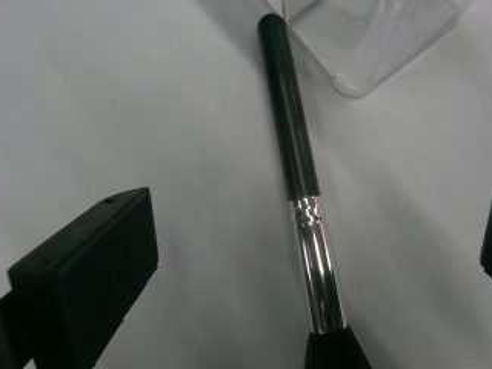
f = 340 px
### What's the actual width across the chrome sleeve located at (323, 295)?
0.011 m

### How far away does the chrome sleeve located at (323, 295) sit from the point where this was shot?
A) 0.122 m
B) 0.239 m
A

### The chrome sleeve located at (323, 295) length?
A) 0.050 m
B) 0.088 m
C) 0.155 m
A

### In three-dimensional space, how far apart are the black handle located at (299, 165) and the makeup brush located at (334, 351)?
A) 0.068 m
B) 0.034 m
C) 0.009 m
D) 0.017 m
A

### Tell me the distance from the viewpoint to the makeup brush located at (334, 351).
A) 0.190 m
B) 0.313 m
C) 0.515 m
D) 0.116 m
D

